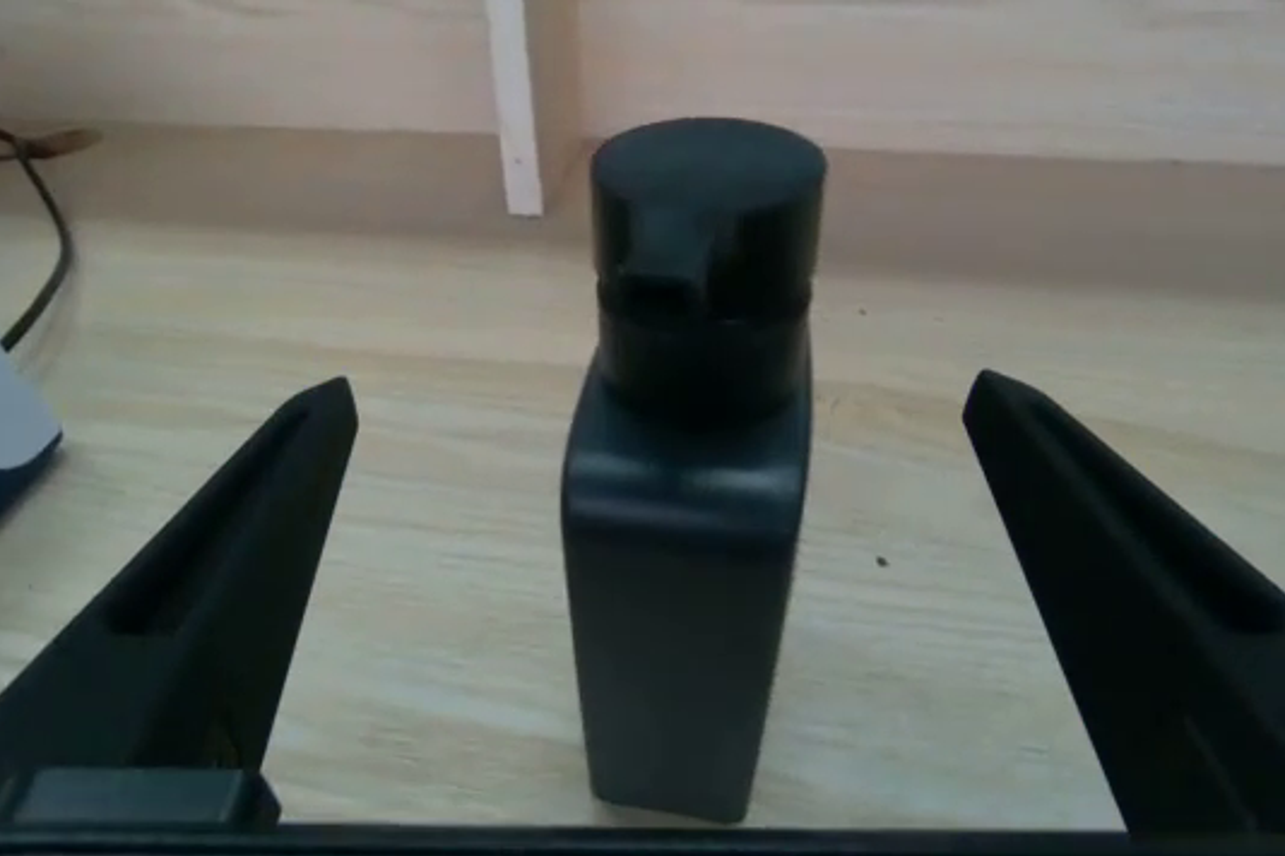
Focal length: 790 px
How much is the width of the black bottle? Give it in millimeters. roughly 33 mm
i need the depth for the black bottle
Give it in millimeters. roughly 111 mm
